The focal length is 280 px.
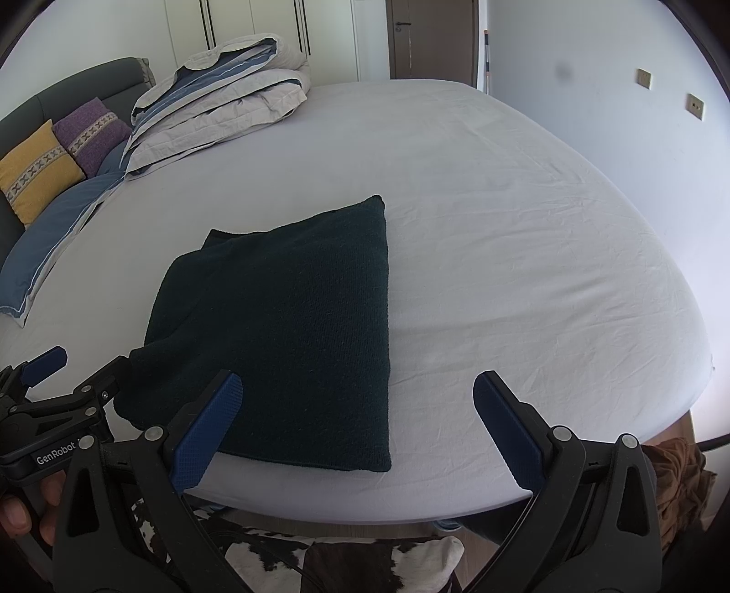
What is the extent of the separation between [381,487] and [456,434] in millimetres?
80

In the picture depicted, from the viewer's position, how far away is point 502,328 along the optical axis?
0.907 feet

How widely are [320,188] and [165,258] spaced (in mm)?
288

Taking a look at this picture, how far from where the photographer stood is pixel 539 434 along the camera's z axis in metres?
0.069

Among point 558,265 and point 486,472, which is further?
point 558,265

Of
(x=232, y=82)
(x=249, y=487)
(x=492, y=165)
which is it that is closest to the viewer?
(x=249, y=487)

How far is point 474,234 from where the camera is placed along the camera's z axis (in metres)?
0.371

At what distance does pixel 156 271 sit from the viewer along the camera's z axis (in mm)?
349

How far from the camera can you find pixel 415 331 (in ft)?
0.922

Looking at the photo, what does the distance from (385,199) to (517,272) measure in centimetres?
23.1

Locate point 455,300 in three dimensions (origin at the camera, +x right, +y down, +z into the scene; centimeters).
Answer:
(10.1, 0.5, 30.2)

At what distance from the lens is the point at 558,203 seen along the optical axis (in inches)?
16.66

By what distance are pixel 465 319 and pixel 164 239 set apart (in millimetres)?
492

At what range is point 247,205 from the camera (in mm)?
431

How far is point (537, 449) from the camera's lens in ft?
0.211

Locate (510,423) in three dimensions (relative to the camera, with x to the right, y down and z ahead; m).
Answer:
(0.052, 0.045, 0.082)

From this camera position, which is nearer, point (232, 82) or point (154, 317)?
point (154, 317)
